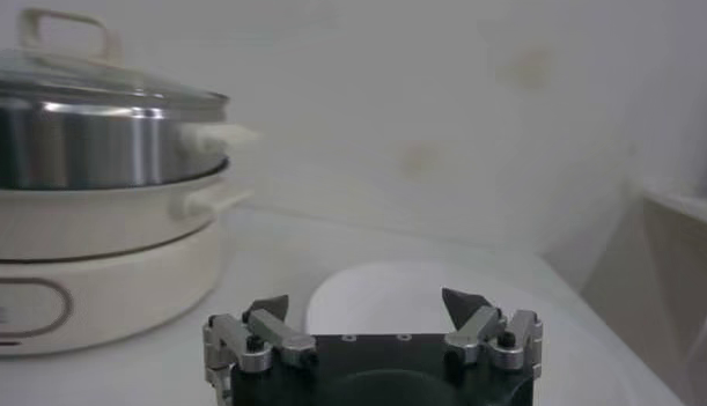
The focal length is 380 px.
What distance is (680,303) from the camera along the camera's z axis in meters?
0.730

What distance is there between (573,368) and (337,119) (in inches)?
20.24

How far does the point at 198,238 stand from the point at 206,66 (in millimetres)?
443

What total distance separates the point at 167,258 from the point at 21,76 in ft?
0.551

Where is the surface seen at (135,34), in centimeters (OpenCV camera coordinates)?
(-39.4, -30.5, 68.7)

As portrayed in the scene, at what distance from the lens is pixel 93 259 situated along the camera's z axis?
0.292m

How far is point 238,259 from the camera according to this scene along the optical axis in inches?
21.06

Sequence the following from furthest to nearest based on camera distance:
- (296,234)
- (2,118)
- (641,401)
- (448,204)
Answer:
(448,204)
(296,234)
(641,401)
(2,118)

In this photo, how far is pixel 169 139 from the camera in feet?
1.011

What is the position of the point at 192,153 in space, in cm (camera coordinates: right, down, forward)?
(-14.1, -4.3, 33.3)

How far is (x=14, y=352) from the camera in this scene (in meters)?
0.294

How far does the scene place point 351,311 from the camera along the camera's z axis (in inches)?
17.11

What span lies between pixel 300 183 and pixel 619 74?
0.586 m

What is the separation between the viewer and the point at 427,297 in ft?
1.622

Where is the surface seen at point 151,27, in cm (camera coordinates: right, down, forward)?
(-36.4, -31.5, 68.3)

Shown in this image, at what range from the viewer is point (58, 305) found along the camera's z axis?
288 millimetres

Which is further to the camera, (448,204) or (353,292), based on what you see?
(448,204)

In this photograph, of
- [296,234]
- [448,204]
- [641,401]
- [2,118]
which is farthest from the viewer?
[448,204]

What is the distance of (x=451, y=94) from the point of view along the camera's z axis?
0.674 metres

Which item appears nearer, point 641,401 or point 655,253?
point 641,401

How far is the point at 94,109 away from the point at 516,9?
640 mm

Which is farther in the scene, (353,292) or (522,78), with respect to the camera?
(522,78)
